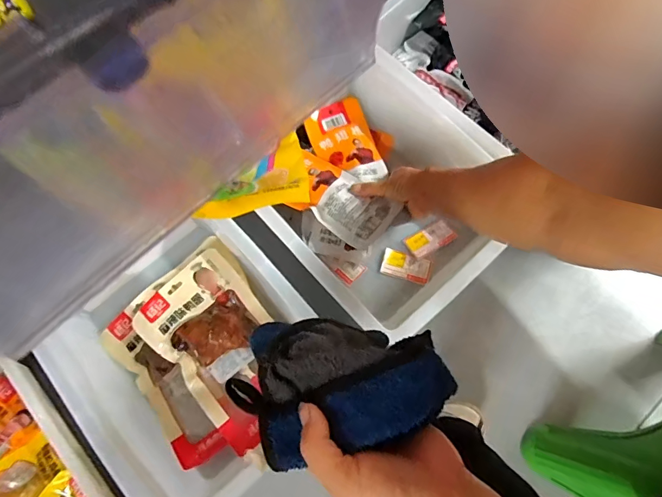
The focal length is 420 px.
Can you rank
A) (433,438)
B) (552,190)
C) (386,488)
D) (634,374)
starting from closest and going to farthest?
(386,488) < (433,438) < (552,190) < (634,374)

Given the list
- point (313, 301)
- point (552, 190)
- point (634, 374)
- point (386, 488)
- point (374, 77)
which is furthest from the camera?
point (634, 374)

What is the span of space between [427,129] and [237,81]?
1.012ft

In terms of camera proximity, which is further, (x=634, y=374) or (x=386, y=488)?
(x=634, y=374)

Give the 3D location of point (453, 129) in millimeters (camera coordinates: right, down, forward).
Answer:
(165, -160, 561)

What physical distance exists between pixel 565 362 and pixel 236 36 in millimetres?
733

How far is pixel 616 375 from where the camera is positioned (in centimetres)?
68.2

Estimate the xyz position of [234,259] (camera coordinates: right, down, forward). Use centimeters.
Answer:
(-13.6, 1.5, 58.4)

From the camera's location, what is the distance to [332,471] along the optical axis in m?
0.231

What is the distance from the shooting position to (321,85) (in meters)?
0.662

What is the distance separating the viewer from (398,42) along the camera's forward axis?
2.269ft

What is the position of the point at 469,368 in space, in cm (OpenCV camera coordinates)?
(24.0, 20.8, 72.3)

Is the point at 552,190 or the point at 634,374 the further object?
the point at 634,374

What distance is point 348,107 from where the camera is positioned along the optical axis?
0.649 m

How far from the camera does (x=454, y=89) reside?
0.641 meters

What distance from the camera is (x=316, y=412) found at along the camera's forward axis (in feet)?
0.828

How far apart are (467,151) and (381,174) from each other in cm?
12.3

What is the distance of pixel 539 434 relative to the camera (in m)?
0.636

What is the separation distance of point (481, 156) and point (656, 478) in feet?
1.342

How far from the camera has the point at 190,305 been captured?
562mm

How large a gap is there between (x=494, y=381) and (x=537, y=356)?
83mm

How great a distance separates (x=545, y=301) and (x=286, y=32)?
599mm

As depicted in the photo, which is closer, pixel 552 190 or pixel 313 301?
pixel 552 190
